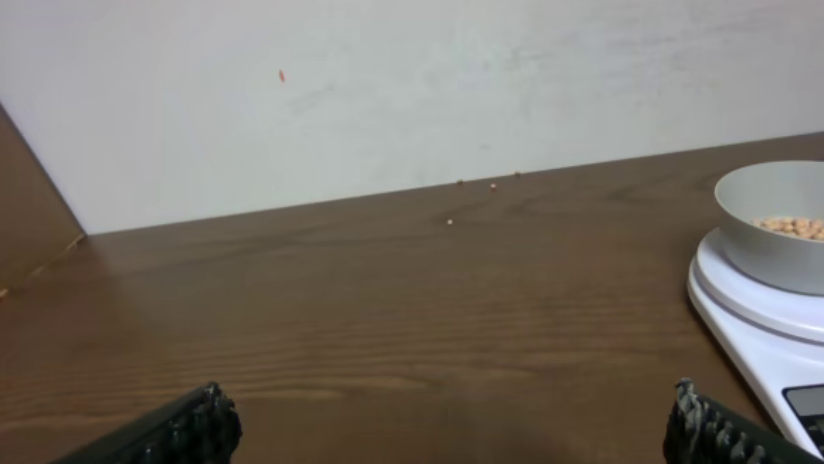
Quick sanity check: is the bowl at (x=810, y=224) closer than 800 mm to the end effector tips? (Y/N) Y.
